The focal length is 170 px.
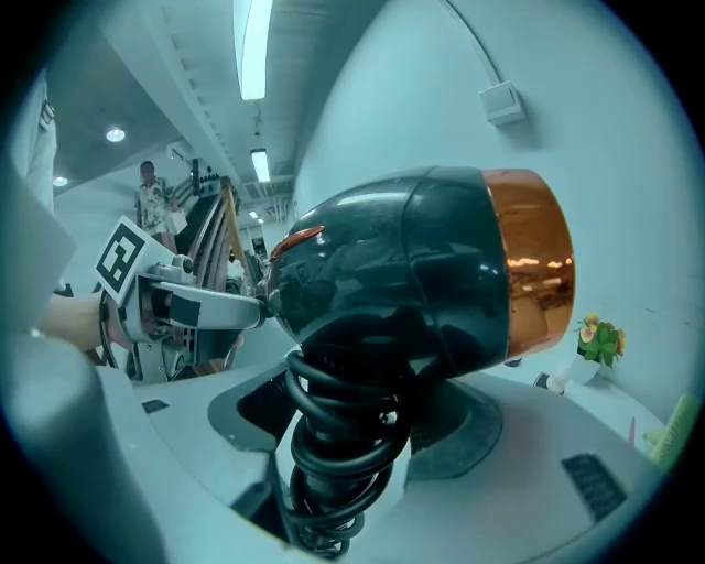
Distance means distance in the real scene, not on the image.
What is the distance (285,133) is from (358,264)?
3087 millimetres

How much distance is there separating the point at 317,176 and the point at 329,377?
2029mm

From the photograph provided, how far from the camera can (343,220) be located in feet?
0.206

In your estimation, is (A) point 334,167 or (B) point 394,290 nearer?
(B) point 394,290

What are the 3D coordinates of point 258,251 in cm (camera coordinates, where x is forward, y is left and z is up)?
(429.8, 264.0, 73.2)

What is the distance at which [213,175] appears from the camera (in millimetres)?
2145

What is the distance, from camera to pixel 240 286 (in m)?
2.173

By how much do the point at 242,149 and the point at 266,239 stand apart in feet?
8.718

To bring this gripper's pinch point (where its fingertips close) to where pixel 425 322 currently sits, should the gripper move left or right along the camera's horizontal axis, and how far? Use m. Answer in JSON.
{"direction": "right", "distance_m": 0.033}

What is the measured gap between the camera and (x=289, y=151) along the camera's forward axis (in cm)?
250.1

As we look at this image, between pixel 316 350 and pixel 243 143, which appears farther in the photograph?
pixel 243 143

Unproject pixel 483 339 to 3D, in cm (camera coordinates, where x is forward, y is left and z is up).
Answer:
(4.8, -4.6, -2.2)

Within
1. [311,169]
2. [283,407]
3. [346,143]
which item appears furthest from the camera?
[311,169]

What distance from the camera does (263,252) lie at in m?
4.271

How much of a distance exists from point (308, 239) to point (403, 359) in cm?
6.5

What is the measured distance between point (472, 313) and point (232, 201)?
3617 millimetres

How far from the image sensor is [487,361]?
0.052m

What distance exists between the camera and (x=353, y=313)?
6.0 centimetres

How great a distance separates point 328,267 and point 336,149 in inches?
56.31

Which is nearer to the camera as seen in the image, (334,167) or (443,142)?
(443,142)

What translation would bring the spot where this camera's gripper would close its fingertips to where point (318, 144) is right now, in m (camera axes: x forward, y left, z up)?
(1.326, 0.336, 1.423)

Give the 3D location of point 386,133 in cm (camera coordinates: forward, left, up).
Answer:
(60.2, -15.1, 64.5)

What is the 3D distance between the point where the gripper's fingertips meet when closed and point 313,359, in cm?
3.4

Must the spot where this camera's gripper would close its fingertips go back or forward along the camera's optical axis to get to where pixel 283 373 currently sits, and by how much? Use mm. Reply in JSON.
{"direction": "back", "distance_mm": 35}

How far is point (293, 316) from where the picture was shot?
75 mm

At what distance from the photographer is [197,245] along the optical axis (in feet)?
3.971

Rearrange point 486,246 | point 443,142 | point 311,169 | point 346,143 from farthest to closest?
point 311,169 > point 346,143 > point 443,142 > point 486,246
